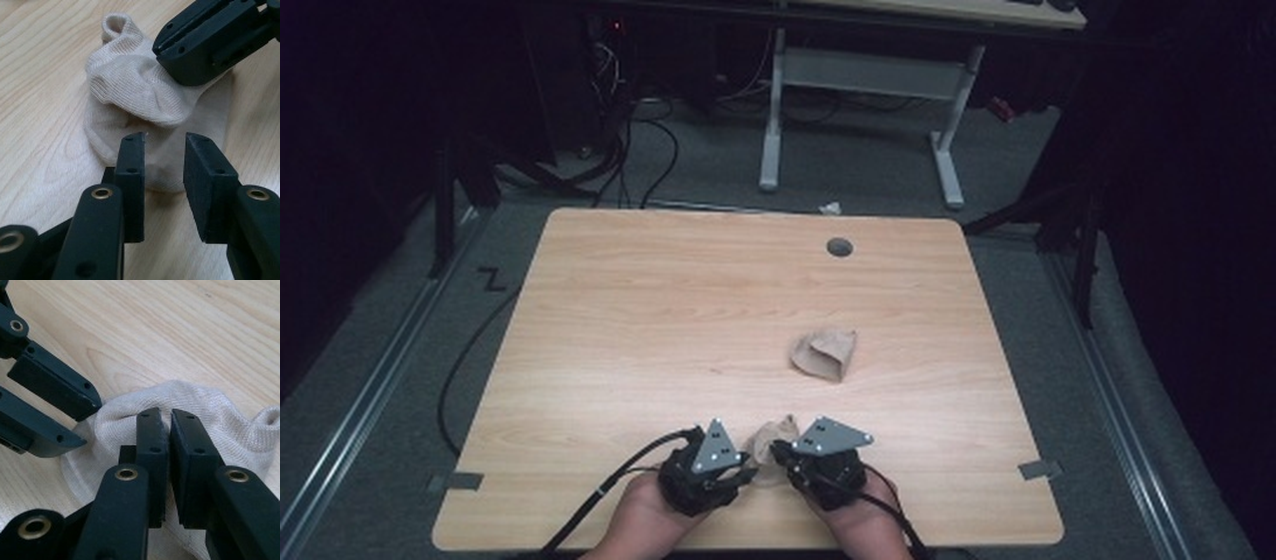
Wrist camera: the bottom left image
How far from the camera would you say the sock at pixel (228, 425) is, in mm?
106 millimetres
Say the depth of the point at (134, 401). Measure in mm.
104 millimetres
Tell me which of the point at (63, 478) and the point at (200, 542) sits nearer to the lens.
the point at (200, 542)
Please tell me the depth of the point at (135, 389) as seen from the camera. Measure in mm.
164 millimetres
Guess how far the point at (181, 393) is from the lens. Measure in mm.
106 millimetres
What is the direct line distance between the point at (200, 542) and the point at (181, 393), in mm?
54 millimetres
